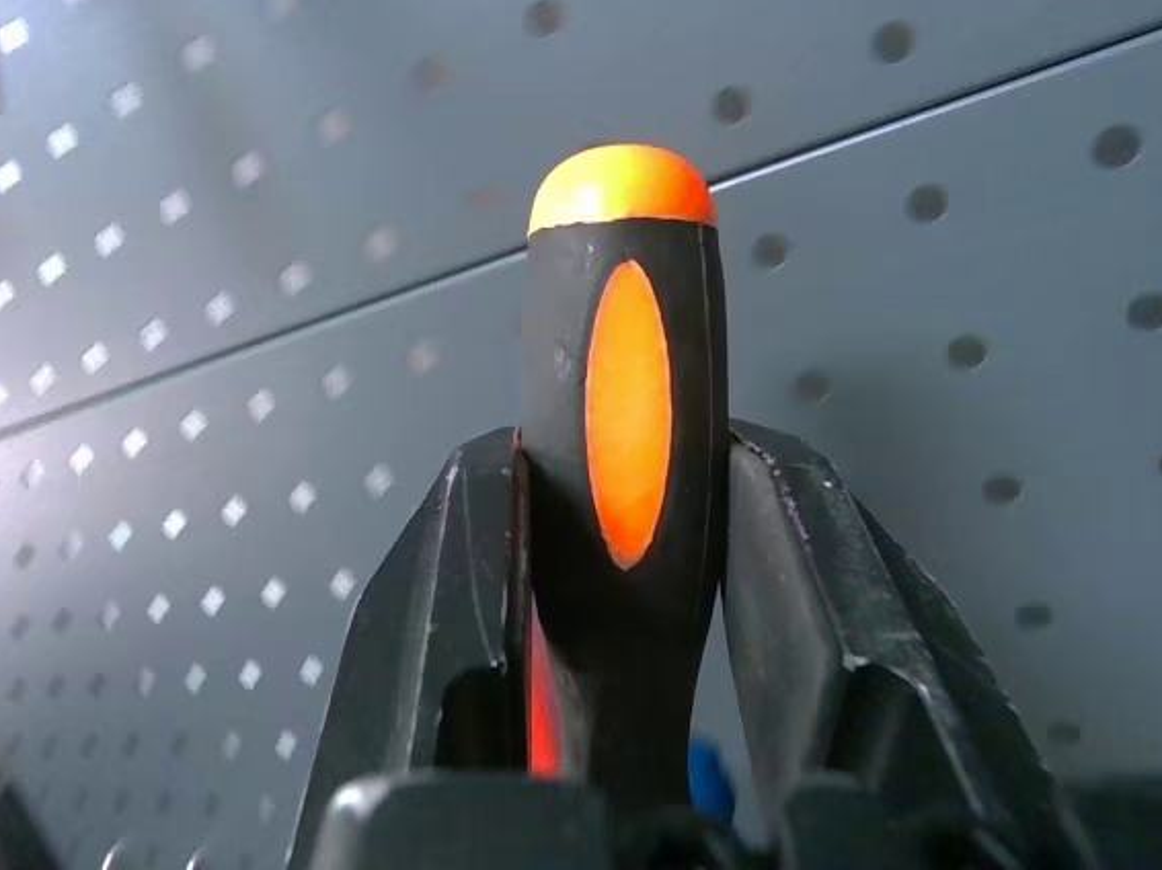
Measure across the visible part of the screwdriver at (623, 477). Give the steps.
Actual size: about 2.2 cm
Edges: (530, 477), (725, 477)
Size in pixels = 725 - 530 = 195 px
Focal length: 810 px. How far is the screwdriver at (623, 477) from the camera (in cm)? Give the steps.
Distance = focal length * actual size / size in pixels = 810 * 2.2 / 195 = 9.1 cm
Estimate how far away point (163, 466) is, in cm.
21.6
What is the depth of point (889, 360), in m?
0.13
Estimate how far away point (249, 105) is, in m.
0.17
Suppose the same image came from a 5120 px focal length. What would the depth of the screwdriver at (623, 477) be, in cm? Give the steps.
Distance = focal length * actual size / size in pixels = 5120 * 2.2 / 195 = 57.8 cm
